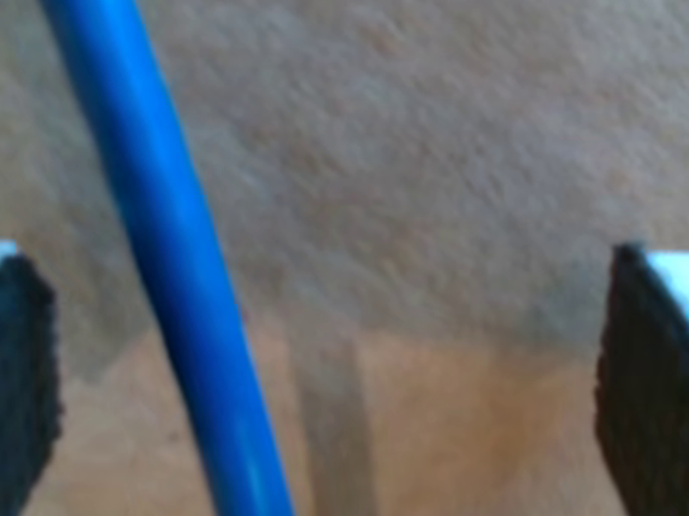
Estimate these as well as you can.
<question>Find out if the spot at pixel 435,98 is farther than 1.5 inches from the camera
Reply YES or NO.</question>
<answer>YES.</answer>
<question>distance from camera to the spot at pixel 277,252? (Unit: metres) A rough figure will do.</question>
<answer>Maybe 0.09 metres.</answer>
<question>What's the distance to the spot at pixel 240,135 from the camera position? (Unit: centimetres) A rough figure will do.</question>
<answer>I'd say 9 centimetres.</answer>
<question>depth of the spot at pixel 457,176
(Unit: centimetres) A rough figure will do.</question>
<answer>Depth: 9 centimetres.</answer>
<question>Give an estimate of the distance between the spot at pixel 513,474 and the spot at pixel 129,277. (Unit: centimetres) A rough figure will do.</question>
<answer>They're about 4 centimetres apart.</answer>
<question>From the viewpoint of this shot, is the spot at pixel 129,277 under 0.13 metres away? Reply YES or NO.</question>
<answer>YES.</answer>
